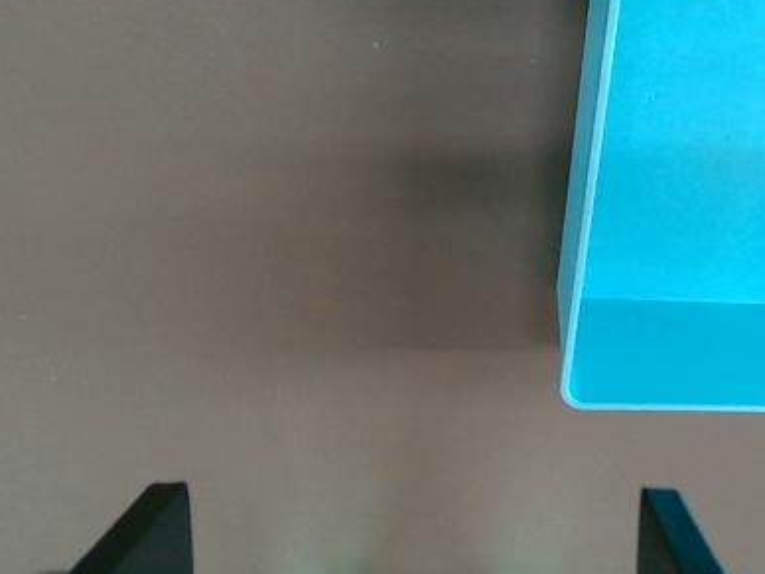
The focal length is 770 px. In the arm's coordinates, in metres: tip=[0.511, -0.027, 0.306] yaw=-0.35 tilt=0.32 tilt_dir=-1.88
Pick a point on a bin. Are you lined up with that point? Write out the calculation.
Bin: at (596, 148)
Where the gripper would land: (439, 106)
Error right in the image ~ 0.075 m
Error up in the image ~ 0.004 m
Image right, in the arm's axes = (cos(yaw), sin(yaw)) = (cos(-0.35), sin(-0.35)) = (0.939, -0.343)
Image up, in the arm's axes = (-sin(yaw), cos(yaw)) = (0.343, 0.939)
Move = error right * image right + error up * image up = 0.075 * (0.939, -0.343) + 0.004 * (0.343, 0.939) = (0.072, -0.022) m
New position = tip + move = (0.511, -0.027) + (0.072, -0.022) = (0.583, -0.049) m
Distance to move = sqrt(0.072**2 + (-0.022)**2) = 0.075 m
Lined up (within 0.02 m)? 0.075 >= 0.02, so no
